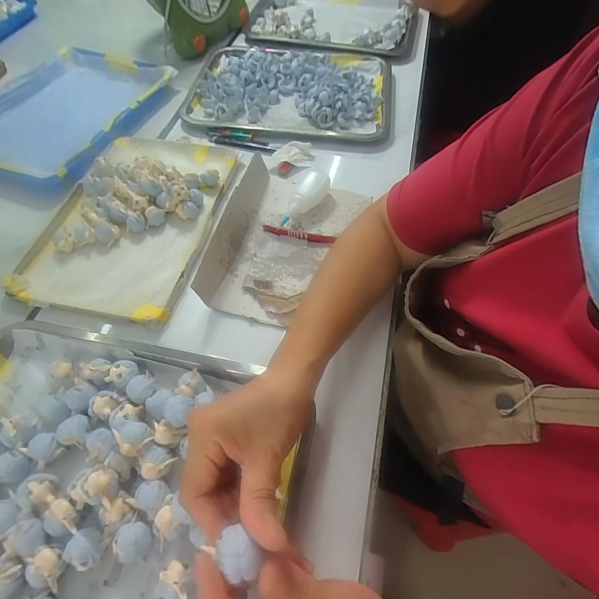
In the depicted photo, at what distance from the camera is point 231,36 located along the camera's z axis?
2.687 feet

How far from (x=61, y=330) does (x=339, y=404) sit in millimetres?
308

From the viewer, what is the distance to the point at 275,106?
619mm

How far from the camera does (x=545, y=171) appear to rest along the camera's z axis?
22.0cm

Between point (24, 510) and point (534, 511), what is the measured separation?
1.253 feet

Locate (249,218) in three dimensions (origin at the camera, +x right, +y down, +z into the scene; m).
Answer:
(-0.067, -0.109, 0.473)

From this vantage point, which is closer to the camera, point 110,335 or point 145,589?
point 145,589

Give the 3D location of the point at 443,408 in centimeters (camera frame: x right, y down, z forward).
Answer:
(11.7, 8.8, 28.4)

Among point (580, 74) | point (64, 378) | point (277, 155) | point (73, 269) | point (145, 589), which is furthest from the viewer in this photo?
point (277, 155)

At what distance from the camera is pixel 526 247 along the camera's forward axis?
230mm

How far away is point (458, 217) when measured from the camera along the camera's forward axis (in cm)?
29.3

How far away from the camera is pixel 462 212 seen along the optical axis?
0.943 ft

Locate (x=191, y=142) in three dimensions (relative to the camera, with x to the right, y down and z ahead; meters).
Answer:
(-0.175, -0.255, 0.568)

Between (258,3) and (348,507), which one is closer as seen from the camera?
(348,507)

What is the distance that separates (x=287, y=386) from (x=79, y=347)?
25.8 centimetres

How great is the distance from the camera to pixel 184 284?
0.42 meters

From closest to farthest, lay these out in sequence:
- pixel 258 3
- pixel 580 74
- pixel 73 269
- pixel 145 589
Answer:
pixel 580 74 < pixel 145 589 < pixel 73 269 < pixel 258 3

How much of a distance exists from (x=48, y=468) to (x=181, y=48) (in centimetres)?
79.0

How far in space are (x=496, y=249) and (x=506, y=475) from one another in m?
0.16

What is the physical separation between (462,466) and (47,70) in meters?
0.90

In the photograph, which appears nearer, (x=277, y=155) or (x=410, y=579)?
(x=277, y=155)

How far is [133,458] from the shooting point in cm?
30.6

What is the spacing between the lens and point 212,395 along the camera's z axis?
1.134 feet
